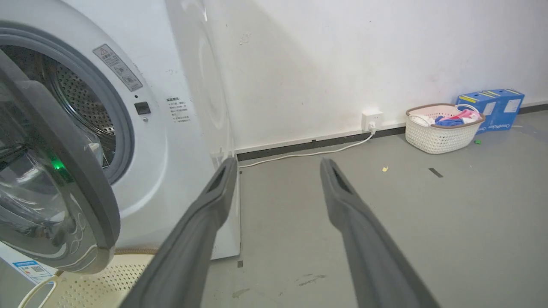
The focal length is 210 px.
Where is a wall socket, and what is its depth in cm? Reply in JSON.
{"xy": [371, 116], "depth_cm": 102.1}
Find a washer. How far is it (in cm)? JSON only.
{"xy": [94, 48], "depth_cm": 32.1}
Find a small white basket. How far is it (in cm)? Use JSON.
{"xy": [438, 139], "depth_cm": 89.6}
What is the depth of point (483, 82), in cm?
102.3
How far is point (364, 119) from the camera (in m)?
1.04
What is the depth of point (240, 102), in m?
0.94
